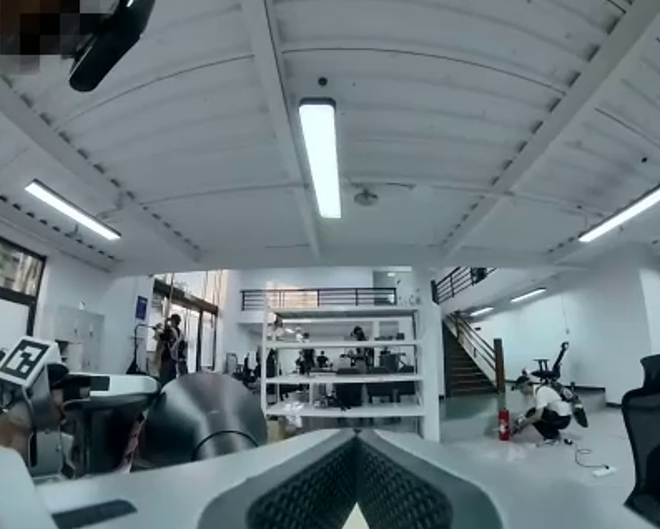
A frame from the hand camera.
### Which object lies further away from the lens, the spot at pixel (216, 93) or the spot at pixel (143, 313)?
That would be the spot at pixel (143, 313).

### Range to the crouching person at (549, 411)?
About 198 cm from the camera.

### Is the spot at pixel (349, 118) more remote from the camera than the spot at pixel (325, 238)? (Y/N)
N

### So how far away from us is the spot at pixel (334, 190) in this picture?
Maybe 198 cm.

